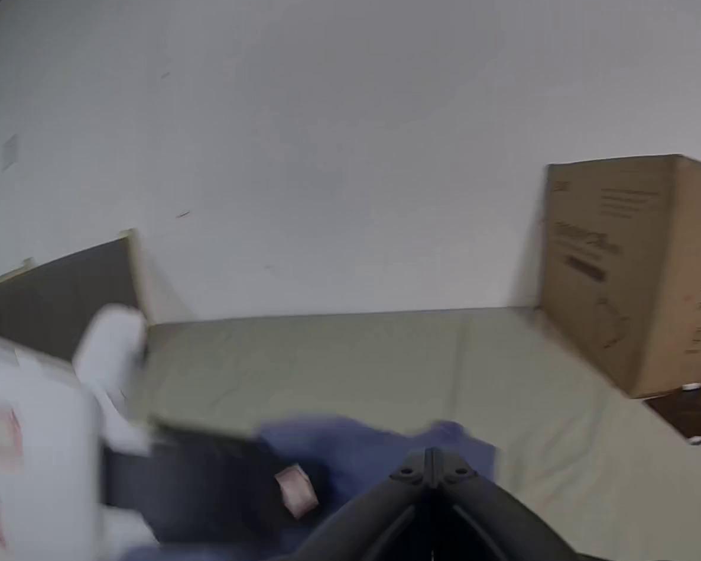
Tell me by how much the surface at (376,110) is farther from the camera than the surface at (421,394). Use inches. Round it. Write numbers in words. fourteen inches
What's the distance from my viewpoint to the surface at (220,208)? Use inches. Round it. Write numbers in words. forty-four inches
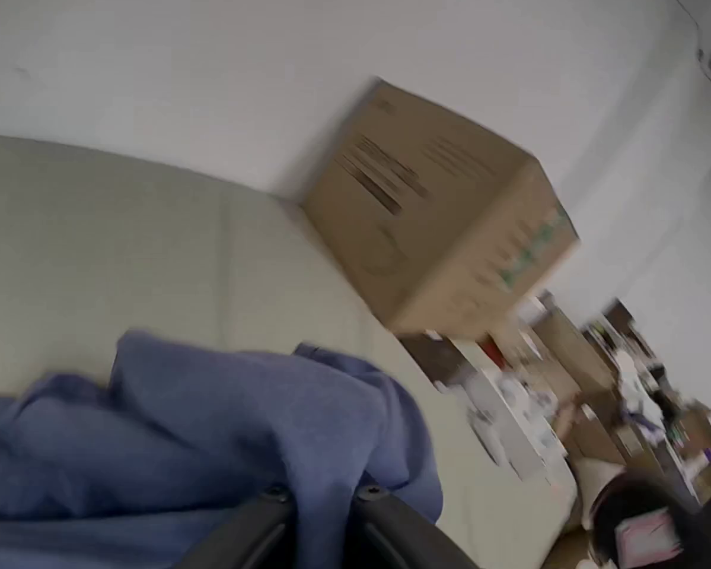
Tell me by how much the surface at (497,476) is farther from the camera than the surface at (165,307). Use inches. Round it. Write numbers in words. six inches
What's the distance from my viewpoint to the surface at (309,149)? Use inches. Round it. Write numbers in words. forty inches
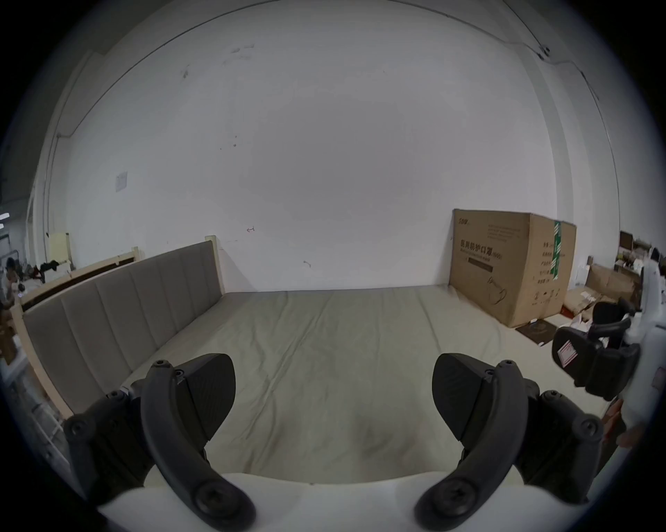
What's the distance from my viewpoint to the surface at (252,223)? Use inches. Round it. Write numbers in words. forty-three inches
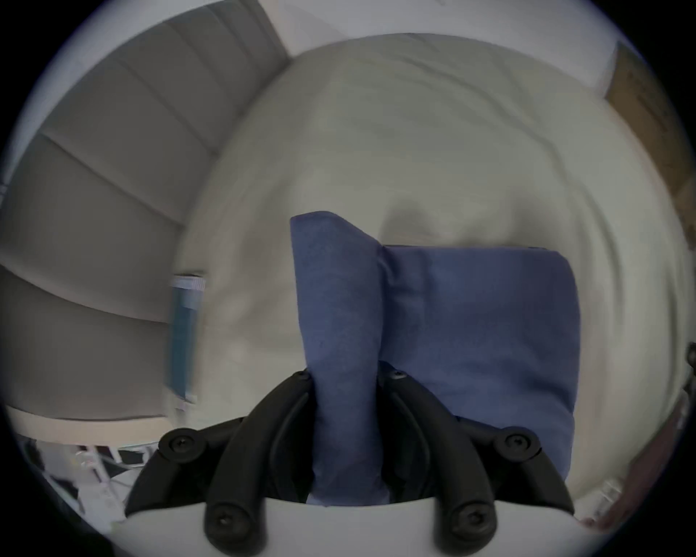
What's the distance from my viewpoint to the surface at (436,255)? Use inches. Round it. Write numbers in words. six inches
